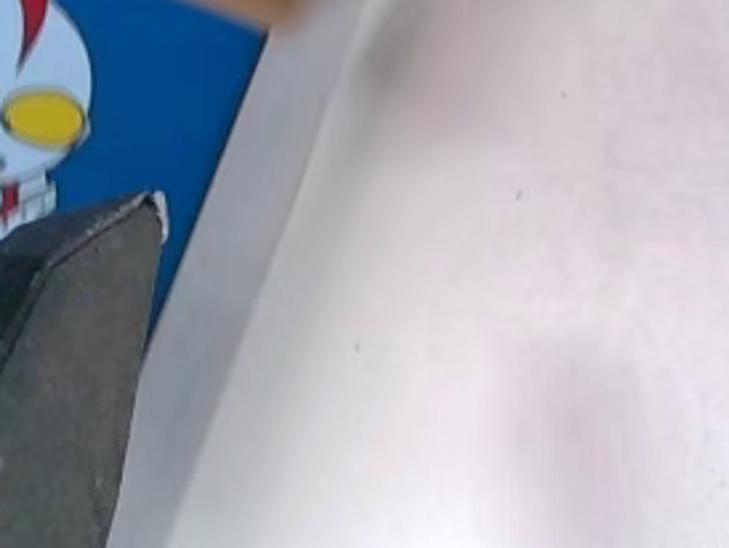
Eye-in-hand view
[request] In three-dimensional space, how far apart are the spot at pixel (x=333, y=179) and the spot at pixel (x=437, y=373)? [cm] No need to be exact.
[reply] 9 centimeters
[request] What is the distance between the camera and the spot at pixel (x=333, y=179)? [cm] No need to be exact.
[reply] 26 centimeters
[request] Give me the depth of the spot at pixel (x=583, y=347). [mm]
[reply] 146 millimeters
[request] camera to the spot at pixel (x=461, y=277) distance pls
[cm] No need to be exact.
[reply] 18 centimeters
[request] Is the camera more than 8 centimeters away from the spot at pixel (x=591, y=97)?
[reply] yes
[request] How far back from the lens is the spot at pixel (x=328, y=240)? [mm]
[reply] 244 millimeters
